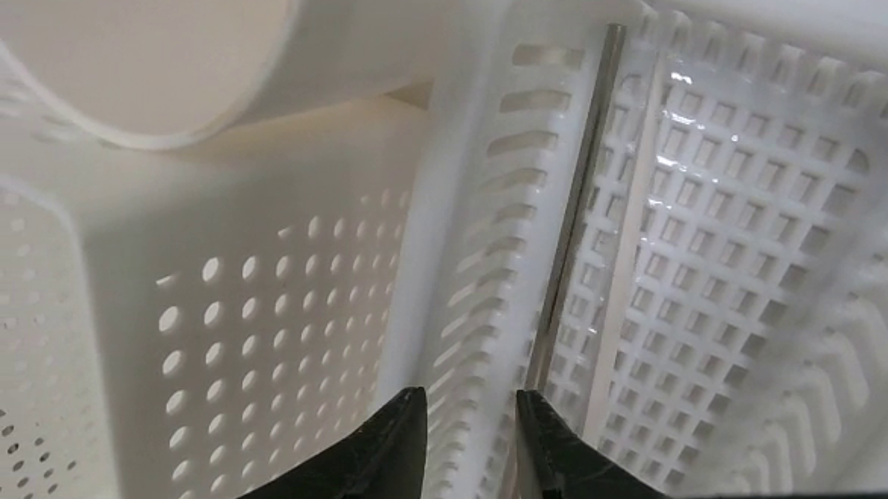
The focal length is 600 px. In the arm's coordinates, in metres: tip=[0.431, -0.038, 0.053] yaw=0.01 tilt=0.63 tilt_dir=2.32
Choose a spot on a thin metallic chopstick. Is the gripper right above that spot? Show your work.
Thin metallic chopstick: pixel (540, 360)
Going straight down, the gripper lands at: (512, 356)
Offset right in the image ≈ 0.008 m
Offset up in the image ≈ 0.000 m
Image right, in the arm's axes = (cos(yaw), sin(yaw)) = (cos(0.01), sin(0.01)) = (1.000, 0.010)
Image up, in the arm's axes = (-sin(yaw), cos(yaw)) = (-0.010, 1.000)
Move = offset right * image right + offset up * image up = 0.008 * (1.000, 0.010) + 0.000 * (-0.010, 1.000) = (0.008, 0.000) m
Goal = tip + move = (0.431, -0.038) + (0.008, 0.000) = (0.439, -0.038) m
Length of the move = sqrt(0.008^2 + 0.000^2) = 0.008 m
Lined up (within 0.02 m)? 0.008 < 0.02, so yes
